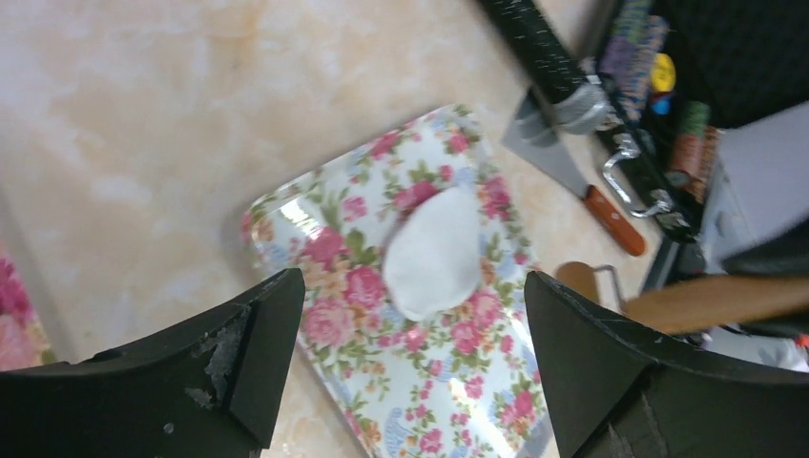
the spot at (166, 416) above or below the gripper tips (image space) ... below
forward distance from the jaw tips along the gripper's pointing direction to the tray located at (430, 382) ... 2.8 cm
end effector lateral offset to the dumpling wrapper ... 1.4 cm to the right
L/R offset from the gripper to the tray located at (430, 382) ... 1.4 cm to the right
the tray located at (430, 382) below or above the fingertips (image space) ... below
